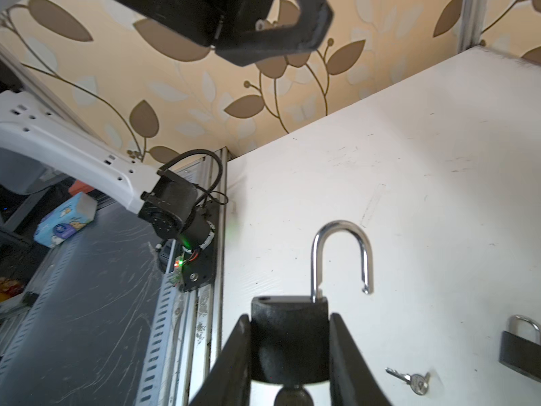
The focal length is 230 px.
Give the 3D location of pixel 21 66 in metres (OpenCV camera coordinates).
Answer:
(-0.542, -0.280, 0.547)

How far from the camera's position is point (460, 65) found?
502 millimetres

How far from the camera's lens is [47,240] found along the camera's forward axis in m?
0.734

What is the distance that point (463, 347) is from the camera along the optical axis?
0.227 meters

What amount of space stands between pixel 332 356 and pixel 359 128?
0.519 m

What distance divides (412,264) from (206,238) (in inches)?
14.22

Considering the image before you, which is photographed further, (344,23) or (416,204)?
(344,23)

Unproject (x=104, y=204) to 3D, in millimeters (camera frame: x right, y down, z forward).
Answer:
(-536, 5, 795)

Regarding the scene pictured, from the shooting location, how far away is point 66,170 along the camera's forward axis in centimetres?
34.0

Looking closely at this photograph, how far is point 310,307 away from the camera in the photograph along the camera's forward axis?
0.088 meters

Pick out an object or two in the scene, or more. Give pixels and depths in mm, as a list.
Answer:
- black padlock [290,337]: 81 mm

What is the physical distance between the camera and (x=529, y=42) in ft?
1.401

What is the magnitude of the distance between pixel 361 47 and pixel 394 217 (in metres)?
0.461

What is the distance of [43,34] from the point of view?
51.3 centimetres

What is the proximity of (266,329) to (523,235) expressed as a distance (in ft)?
1.183

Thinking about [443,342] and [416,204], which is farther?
[416,204]

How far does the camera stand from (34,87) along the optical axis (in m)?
0.565

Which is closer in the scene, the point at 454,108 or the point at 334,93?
the point at 454,108
